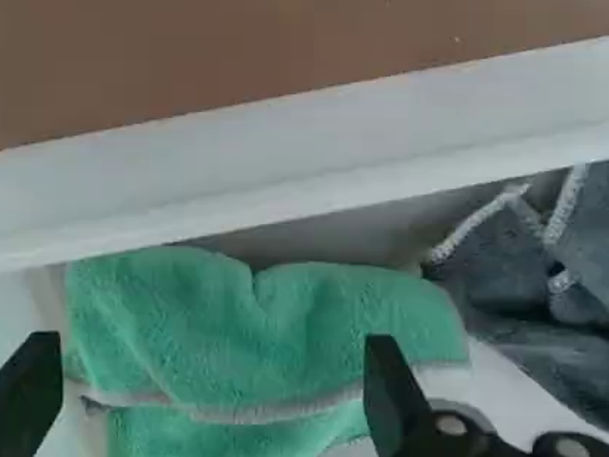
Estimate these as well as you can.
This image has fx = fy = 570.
Direction to move the gripper sideways, toward the dark grey cloth at [592, 292]: right.
To place the green cloth at [224, 366] at the dark grey cloth at [592, 292], the robot would have to move it horizontally to the right in the image.
Along the image's vertical axis, the dark grey cloth at [592, 292] is displaced from the green cloth at [224, 366] in this direction: up.
